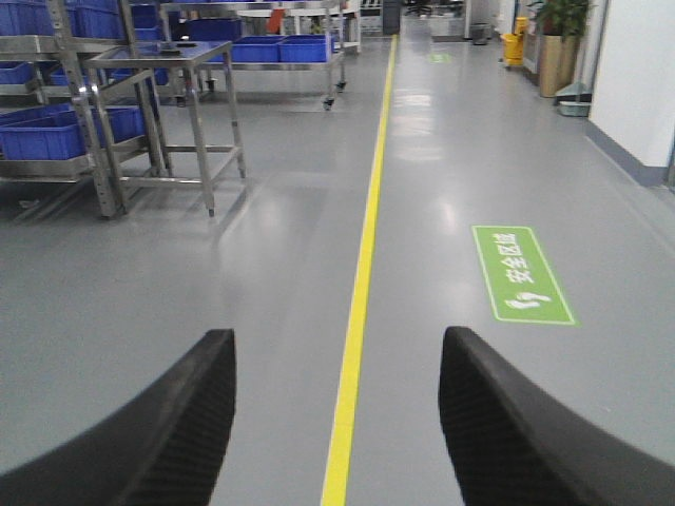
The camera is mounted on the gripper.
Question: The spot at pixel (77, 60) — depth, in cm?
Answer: 230.6 cm.

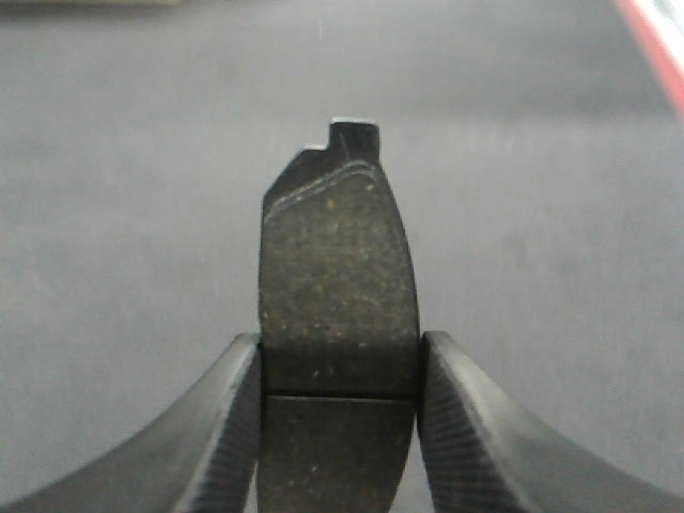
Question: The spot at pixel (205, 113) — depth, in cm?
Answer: 66.5 cm.

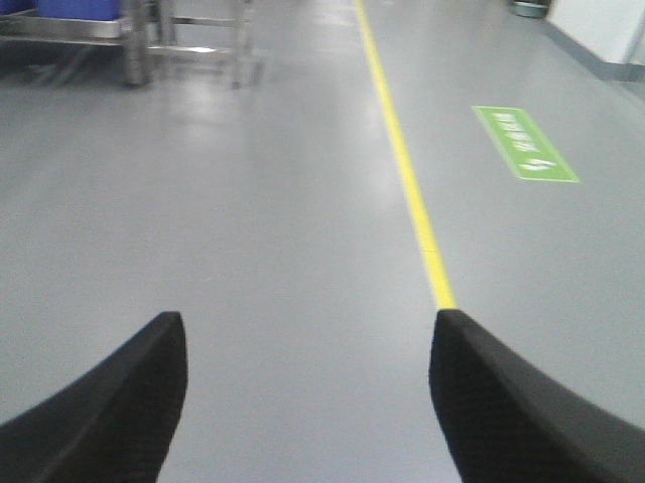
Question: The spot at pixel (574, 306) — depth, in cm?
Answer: 154.3 cm.

